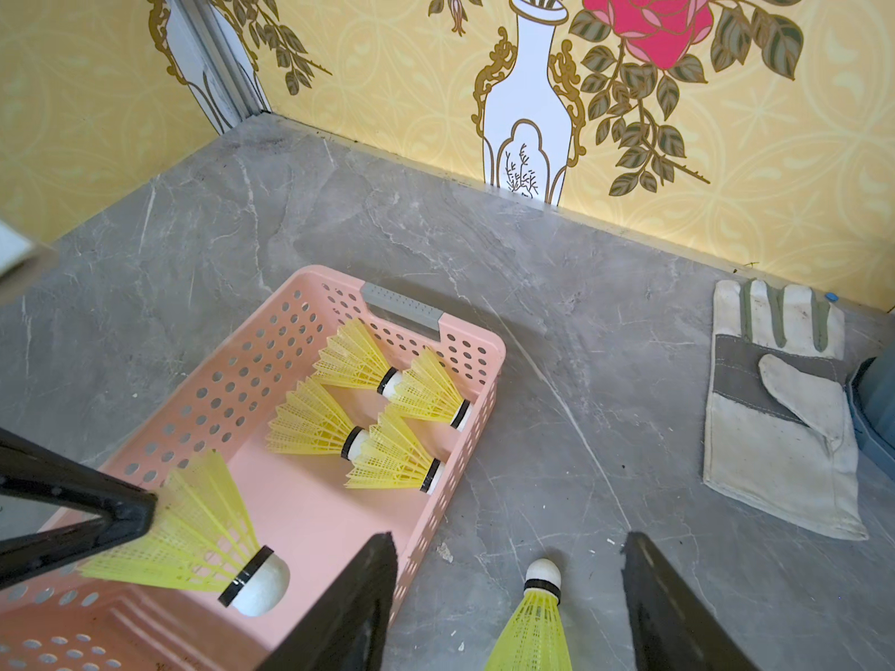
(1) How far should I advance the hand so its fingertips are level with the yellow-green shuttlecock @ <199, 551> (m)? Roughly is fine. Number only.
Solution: 0.04
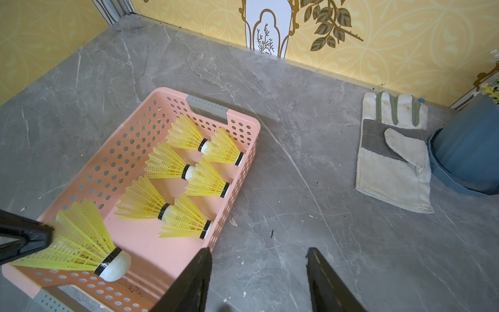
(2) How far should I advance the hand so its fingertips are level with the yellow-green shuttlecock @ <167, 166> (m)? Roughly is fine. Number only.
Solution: 0.20
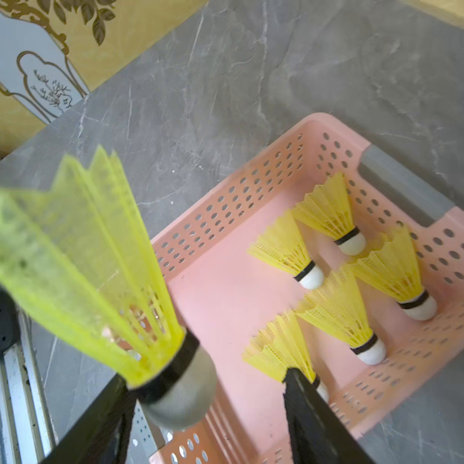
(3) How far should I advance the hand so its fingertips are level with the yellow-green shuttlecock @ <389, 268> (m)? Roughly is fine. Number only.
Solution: 0.14
